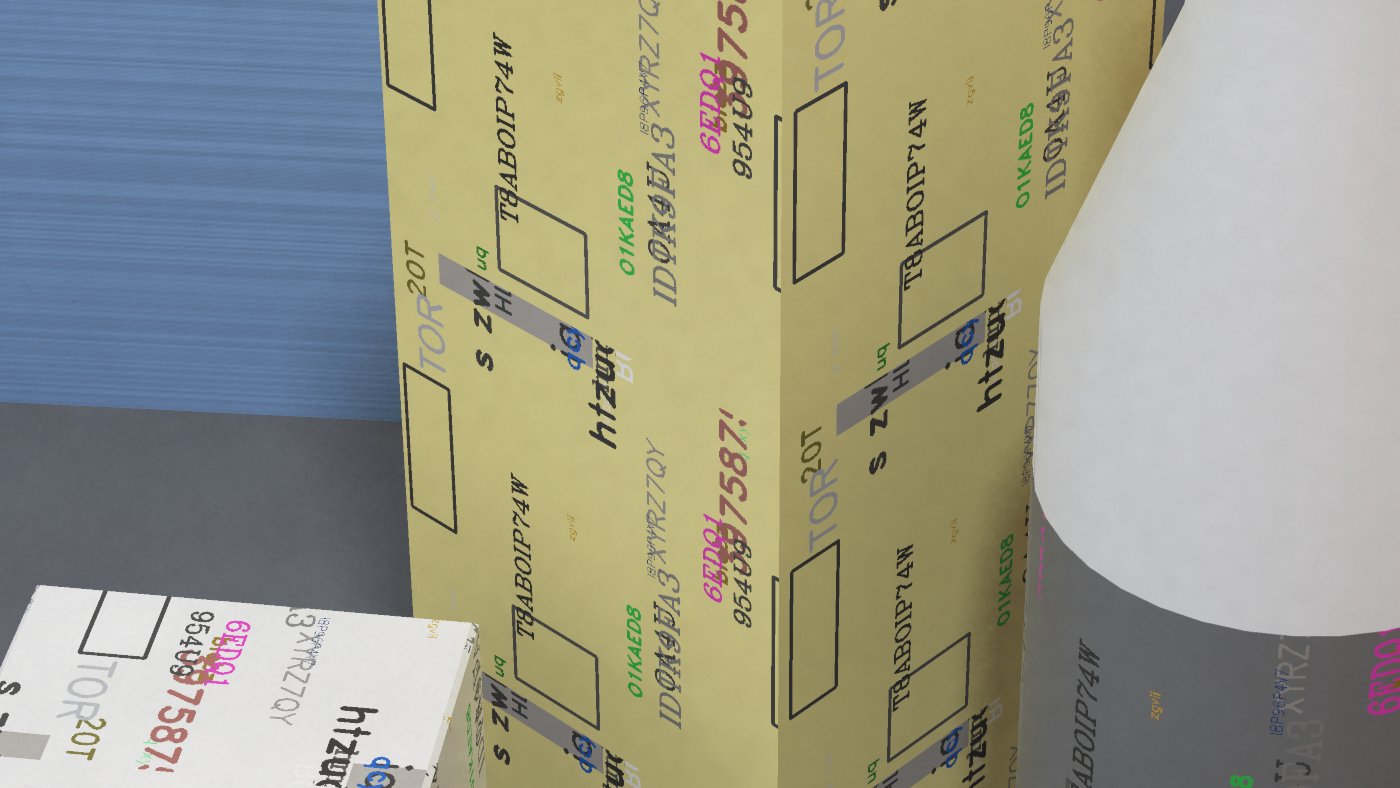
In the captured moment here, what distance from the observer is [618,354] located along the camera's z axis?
520 mm

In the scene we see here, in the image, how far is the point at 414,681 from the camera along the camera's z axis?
0.531 meters

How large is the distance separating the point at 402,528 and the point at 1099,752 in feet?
0.681

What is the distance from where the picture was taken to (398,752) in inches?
20.45

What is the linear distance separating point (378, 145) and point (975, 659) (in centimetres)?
15.9

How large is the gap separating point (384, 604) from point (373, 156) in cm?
7.2

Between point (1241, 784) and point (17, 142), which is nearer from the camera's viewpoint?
point (1241, 784)

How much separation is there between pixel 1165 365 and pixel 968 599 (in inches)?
3.85

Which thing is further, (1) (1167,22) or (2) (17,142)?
(1) (1167,22)

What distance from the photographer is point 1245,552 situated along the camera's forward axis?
46.6 centimetres

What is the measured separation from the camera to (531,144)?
1.686 ft

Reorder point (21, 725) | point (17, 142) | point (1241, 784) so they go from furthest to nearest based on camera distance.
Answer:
point (17, 142) → point (21, 725) → point (1241, 784)

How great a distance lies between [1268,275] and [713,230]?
0.074 m

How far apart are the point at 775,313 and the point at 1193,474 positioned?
0.058m

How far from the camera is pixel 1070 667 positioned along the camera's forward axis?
493 millimetres

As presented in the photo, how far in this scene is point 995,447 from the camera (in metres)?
0.542

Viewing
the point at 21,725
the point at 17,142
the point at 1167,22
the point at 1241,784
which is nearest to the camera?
the point at 1241,784

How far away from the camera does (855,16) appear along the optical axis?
18.92 inches

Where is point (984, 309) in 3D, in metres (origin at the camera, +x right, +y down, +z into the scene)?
(0.036, -0.011, 0.527)

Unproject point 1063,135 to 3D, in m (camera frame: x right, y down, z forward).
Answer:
(0.045, -0.032, 0.524)

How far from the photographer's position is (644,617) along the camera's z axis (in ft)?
1.775

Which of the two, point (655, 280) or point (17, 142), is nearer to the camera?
point (655, 280)

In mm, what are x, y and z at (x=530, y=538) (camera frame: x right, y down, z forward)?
(-22, 19, 552)
